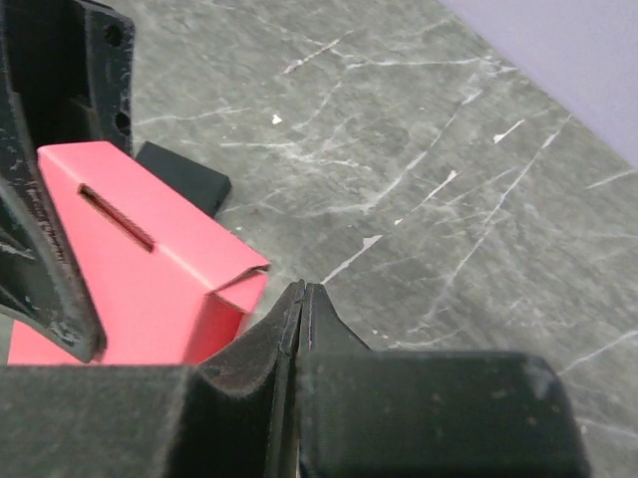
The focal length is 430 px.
Input: Distance of the spot at pixel x=308, y=190 from the lens?
Output: The z-distance from the camera to the spot at pixel x=308, y=190 is 46.6 centimetres.
Input: How far into the scene is the spot at pixel x=180, y=143, counting from the camera?
Output: From the lens, the spot at pixel x=180, y=143 is about 48.5 centimetres away.
Input: Checking: how far is the spot at pixel x=350, y=172 from my camera right now?
Output: The camera is separated from the spot at pixel x=350, y=172 by 47.3 centimetres.
